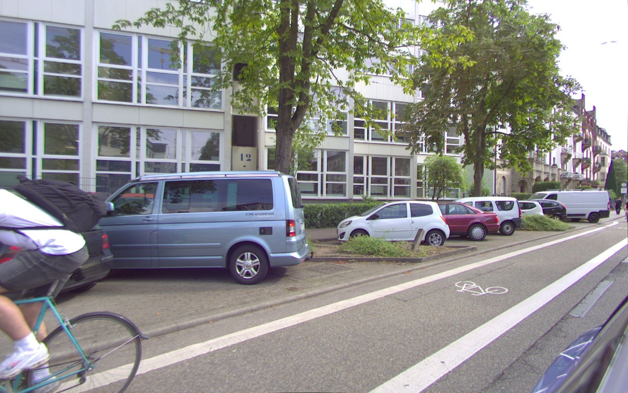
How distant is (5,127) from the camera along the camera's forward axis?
15.0 meters

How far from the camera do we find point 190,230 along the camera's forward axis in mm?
5763

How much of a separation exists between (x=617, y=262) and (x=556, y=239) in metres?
4.91

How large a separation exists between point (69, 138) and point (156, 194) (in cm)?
1229

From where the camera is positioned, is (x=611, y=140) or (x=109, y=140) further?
(x=611, y=140)

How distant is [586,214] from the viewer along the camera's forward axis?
22746 millimetres

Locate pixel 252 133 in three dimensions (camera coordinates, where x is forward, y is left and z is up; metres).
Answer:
(25.96, 4.62, 4.57)

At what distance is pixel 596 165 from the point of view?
6635cm

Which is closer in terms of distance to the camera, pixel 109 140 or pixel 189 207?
pixel 189 207

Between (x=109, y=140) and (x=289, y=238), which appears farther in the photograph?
(x=109, y=140)

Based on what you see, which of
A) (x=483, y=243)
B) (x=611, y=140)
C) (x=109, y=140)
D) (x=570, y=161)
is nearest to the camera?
(x=483, y=243)

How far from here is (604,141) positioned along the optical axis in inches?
2811

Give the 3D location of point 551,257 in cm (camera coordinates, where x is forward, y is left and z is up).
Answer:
(845, -630, -162)

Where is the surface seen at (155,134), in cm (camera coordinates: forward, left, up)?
(1585, 752, 274)

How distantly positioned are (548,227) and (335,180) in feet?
36.5

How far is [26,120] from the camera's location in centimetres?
1266

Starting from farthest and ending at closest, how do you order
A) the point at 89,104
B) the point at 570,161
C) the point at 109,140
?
the point at 570,161
the point at 109,140
the point at 89,104

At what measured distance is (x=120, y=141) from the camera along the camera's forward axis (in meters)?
16.6

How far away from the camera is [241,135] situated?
25.9m

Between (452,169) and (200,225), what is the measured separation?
2180 centimetres

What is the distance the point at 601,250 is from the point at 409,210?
18.5ft

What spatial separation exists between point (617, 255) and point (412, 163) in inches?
576

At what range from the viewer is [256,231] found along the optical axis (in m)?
5.68
